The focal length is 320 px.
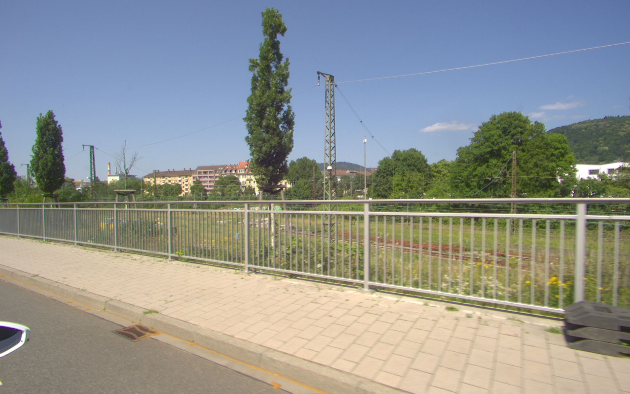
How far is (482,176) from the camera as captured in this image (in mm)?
72206

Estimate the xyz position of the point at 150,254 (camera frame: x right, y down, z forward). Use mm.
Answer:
(-4510, 1357, 8792)

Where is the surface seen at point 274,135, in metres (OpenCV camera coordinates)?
(-0.98, -1.54, 7.70)

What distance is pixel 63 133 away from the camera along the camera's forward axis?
15803mm

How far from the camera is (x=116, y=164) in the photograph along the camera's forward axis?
11.7 m

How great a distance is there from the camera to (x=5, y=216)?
44.5 ft

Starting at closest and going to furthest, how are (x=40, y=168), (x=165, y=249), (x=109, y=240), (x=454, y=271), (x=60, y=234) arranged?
(x=165, y=249) → (x=109, y=240) → (x=60, y=234) → (x=40, y=168) → (x=454, y=271)

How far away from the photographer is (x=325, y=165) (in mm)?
22149

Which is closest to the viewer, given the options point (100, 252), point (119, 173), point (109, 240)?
point (100, 252)

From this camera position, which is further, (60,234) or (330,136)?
(330,136)

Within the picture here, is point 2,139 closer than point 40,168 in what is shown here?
No

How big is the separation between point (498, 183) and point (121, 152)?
79007mm

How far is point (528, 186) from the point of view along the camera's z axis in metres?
68.5

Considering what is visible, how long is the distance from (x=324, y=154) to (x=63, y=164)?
47.9ft

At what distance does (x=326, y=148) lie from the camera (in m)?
22.1

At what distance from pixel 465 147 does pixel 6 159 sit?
7910 cm

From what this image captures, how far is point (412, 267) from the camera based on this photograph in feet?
118

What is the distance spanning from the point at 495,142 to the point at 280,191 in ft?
251

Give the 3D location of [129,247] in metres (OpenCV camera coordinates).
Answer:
(-4.85, 1.12, 8.39)

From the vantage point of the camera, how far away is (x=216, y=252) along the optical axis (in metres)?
7.26

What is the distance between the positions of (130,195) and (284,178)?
24.7 feet

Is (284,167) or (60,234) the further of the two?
(60,234)

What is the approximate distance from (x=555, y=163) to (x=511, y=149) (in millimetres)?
8613
